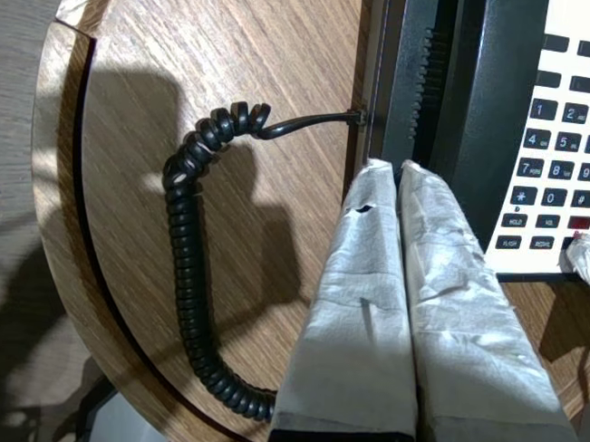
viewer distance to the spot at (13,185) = 838 mm
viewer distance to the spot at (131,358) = 299 mm
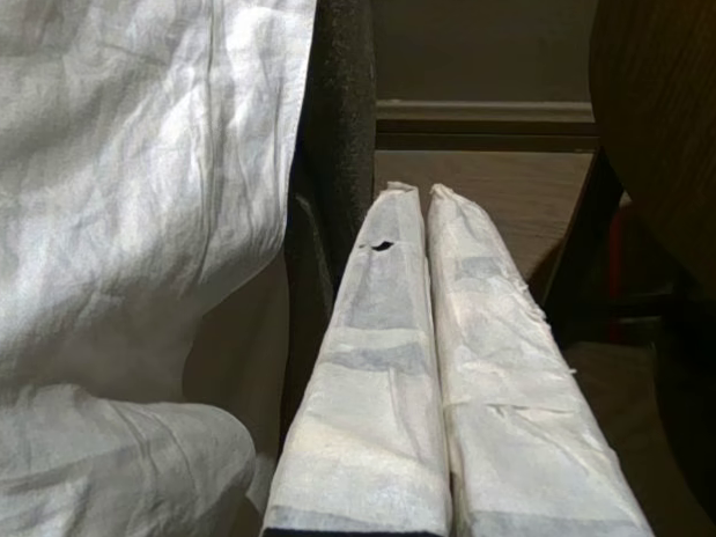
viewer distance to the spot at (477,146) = 937 mm
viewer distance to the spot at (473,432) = 84 mm
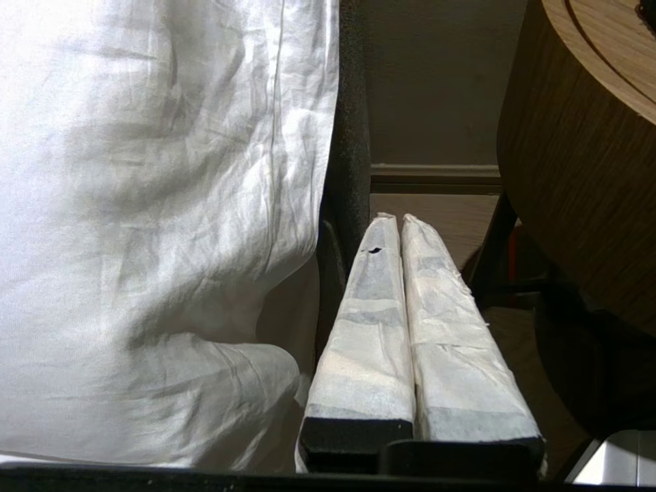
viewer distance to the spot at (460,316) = 93 mm
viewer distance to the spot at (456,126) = 789 mm
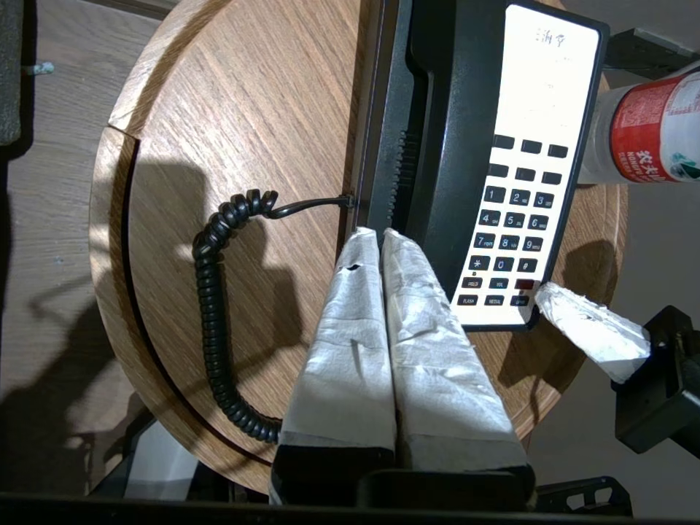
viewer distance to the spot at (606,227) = 400 mm
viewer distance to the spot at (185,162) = 276 mm
